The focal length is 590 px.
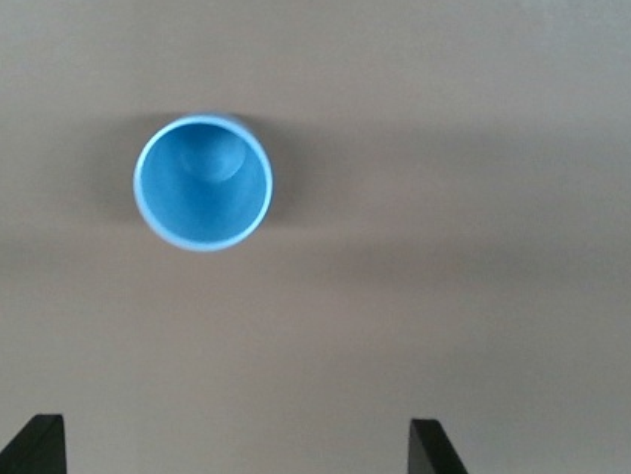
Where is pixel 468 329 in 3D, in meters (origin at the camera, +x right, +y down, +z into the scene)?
(0.128, 0.078, 0.505)

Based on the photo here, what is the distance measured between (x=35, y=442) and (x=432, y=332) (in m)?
0.407

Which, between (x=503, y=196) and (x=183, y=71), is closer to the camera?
(x=183, y=71)

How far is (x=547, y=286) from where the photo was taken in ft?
1.640

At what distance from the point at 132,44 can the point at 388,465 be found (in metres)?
0.420

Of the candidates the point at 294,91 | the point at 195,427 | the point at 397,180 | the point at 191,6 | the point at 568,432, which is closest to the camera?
the point at 191,6

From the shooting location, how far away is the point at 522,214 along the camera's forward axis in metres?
0.476

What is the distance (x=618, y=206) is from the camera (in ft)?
1.584

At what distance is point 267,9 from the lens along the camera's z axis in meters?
0.402

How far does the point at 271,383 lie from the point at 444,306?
0.159 meters

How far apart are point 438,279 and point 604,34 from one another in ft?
0.725

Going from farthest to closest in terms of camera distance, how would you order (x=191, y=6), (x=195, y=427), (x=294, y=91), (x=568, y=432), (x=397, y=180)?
(x=568, y=432) → (x=195, y=427) → (x=397, y=180) → (x=294, y=91) → (x=191, y=6)

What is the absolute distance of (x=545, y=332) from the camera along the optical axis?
1.688 feet

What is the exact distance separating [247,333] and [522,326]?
23.4 centimetres

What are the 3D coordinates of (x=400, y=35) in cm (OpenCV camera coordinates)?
(6.0, -14.4, 41.8)

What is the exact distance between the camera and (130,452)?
51.0 centimetres

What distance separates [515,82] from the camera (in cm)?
43.9

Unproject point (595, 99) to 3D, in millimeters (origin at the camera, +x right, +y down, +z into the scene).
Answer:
(211, -105, 451)

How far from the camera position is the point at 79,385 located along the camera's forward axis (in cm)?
48.2

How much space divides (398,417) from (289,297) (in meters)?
0.153

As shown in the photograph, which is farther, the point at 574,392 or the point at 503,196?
the point at 574,392

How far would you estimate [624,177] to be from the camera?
47.5cm

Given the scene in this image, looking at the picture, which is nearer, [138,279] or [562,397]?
[138,279]
